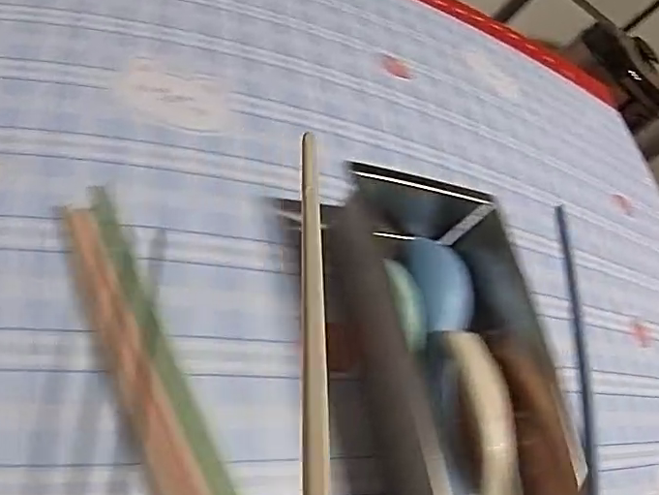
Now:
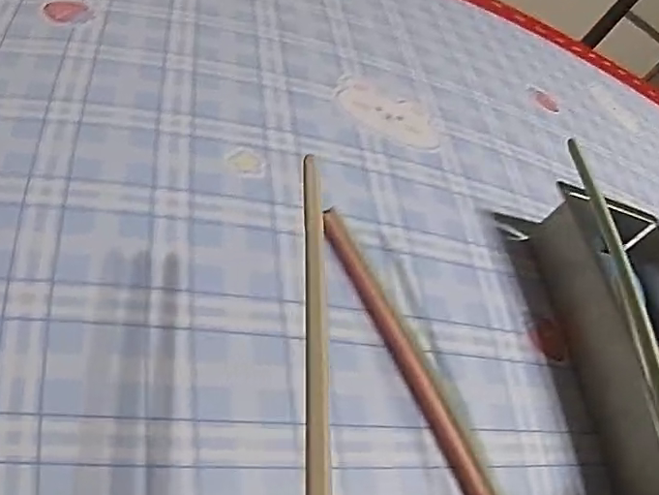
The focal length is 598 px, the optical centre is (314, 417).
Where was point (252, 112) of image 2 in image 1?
[6, 112]
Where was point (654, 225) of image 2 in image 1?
[491, 206]
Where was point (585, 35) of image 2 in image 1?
[503, 3]
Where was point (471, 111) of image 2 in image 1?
[287, 84]
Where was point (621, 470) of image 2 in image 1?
out of view
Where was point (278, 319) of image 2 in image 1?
out of view
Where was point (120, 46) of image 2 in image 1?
out of view
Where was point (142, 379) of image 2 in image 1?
out of view
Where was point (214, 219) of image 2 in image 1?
out of view
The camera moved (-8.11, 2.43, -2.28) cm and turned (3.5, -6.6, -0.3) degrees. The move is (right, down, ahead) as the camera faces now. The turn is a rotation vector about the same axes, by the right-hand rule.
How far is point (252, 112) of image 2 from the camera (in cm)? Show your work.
Match in image 1: (6, 112)
Lens distortion: too large to triangulate
Depth by eye ≈ 26.3 cm
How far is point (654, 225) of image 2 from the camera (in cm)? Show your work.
Match in image 1: (491, 206)
Lens distortion: too large to triangulate
Depth by eye ≈ 30.9 cm
